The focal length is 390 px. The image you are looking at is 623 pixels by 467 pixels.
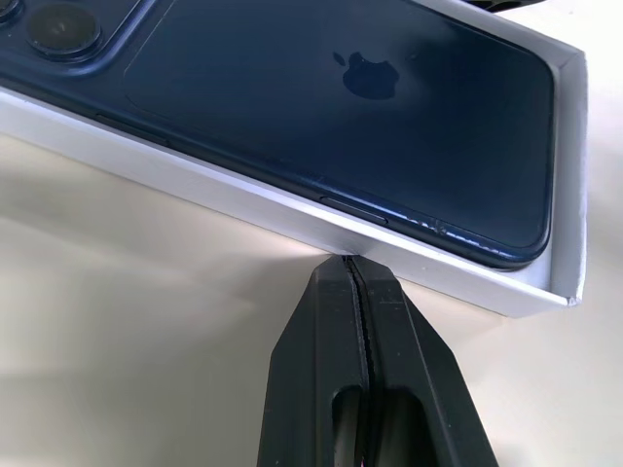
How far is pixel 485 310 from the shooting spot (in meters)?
0.106

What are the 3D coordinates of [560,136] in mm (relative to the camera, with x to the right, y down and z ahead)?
(77, -31, 118)

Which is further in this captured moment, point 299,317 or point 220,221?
point 220,221

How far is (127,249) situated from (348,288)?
0.060 m

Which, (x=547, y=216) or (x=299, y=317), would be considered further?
(x=547, y=216)

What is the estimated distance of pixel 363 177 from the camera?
9.0cm

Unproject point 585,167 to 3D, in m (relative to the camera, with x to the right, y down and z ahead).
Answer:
(0.079, -0.020, 0.109)

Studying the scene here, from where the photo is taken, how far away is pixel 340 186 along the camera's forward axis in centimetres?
8.8

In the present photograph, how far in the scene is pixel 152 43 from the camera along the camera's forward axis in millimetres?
94

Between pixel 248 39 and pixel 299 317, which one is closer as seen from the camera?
pixel 299 317

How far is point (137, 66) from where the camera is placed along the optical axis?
91 millimetres

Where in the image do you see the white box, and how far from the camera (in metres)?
(293,219), 0.091 metres

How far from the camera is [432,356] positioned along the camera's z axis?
0.206 ft

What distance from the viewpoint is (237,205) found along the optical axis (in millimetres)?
94

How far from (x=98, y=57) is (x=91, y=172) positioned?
0.028m

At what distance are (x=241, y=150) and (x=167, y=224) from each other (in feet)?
0.094

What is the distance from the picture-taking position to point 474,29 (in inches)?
4.97

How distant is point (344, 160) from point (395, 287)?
0.111 ft
